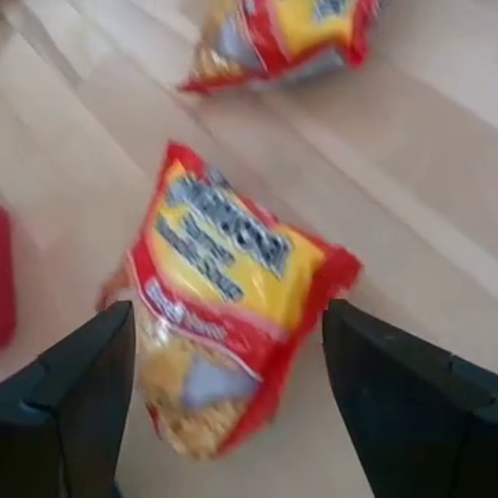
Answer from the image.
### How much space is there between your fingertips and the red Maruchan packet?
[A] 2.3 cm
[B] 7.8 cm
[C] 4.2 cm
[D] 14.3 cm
[B] 7.8 cm

